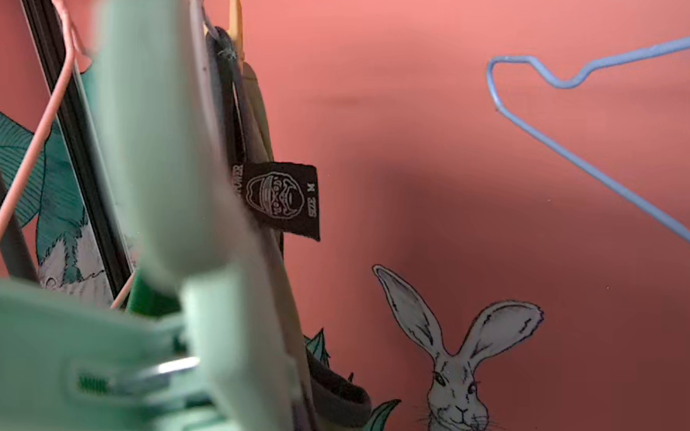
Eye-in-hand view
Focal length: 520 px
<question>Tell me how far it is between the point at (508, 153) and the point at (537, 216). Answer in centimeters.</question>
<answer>5.9</answer>
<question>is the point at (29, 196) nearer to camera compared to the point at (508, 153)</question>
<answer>no</answer>
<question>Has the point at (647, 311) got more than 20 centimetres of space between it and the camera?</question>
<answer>yes</answer>
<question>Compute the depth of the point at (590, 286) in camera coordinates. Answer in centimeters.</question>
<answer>52.8</answer>
